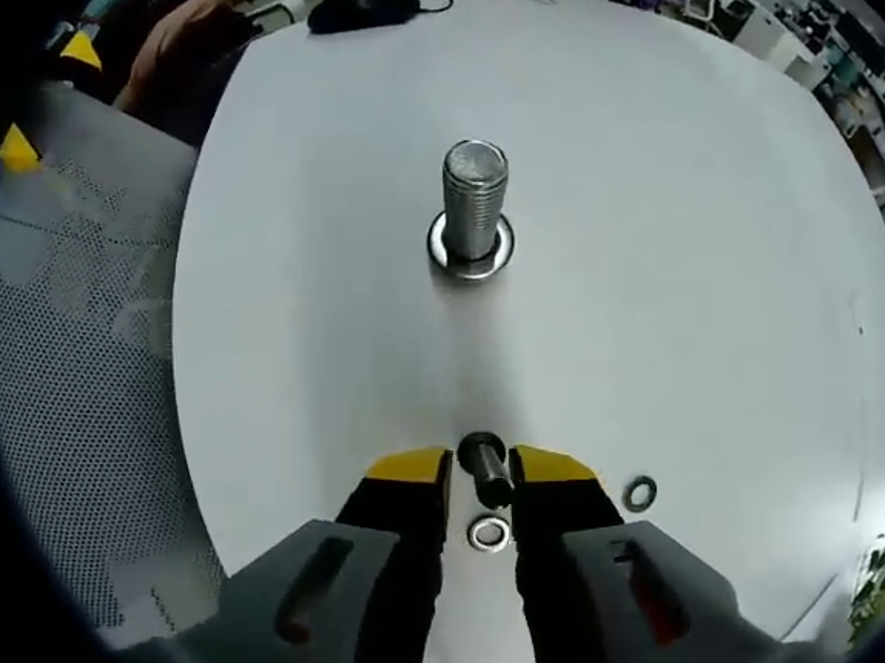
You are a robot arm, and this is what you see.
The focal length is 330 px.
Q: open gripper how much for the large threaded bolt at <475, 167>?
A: Approx. 2 cm
